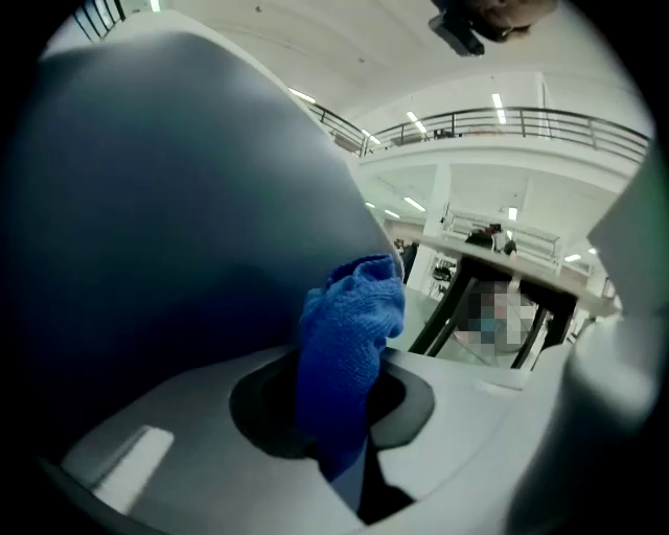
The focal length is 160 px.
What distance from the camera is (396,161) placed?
2842 millimetres

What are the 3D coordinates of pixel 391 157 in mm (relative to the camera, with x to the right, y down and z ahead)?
(1299, -2363, 2910)

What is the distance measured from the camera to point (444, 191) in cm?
210.7

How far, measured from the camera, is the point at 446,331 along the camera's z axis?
660 millimetres

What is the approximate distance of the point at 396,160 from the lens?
2831 millimetres

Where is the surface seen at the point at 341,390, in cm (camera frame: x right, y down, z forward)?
(0.5, 6.2, 6.6)

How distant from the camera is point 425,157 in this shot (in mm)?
2303

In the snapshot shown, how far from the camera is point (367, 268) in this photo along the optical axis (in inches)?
3.43

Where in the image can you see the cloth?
(349, 345)

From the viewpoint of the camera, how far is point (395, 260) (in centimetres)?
27.0

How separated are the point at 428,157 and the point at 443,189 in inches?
29.39

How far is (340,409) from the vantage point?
0.217ft
